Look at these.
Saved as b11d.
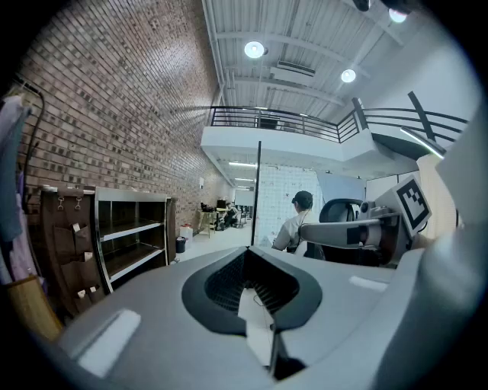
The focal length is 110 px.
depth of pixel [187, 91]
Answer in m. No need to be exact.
~1.8 m
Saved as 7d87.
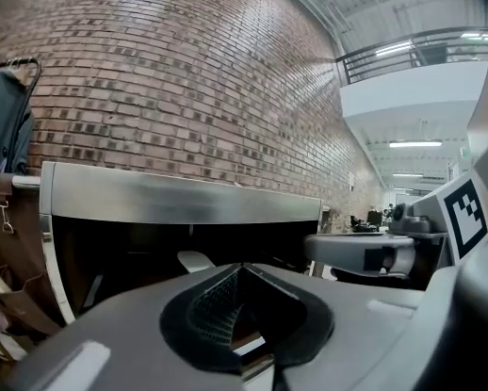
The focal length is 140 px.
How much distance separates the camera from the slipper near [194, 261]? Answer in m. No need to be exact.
~0.5 m
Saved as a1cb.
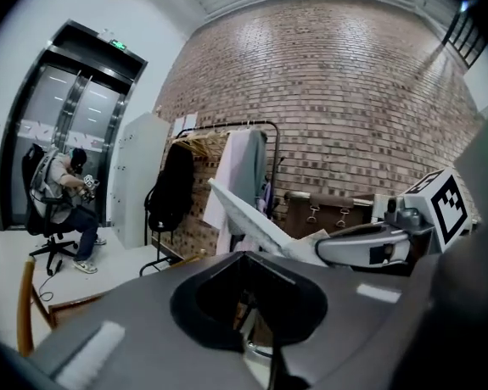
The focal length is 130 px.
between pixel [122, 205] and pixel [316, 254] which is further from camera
Pixel [122, 205]
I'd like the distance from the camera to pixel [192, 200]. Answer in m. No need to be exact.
~1.3 m
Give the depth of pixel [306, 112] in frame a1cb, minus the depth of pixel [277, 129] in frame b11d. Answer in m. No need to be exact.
-2.1 m
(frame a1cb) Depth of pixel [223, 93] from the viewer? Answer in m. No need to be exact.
~1.2 m
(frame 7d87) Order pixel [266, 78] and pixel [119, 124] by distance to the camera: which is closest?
Pixel [119, 124]
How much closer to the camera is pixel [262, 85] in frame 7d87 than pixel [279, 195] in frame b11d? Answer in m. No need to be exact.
1.2 m
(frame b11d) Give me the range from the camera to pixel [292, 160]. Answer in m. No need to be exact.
~3.3 m
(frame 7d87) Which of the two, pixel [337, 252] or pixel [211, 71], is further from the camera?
Pixel [211, 71]
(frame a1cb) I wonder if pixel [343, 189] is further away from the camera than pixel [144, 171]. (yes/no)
No
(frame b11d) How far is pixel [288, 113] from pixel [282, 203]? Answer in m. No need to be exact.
~3.0 m
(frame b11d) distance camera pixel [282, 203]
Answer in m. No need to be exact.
~2.1 m
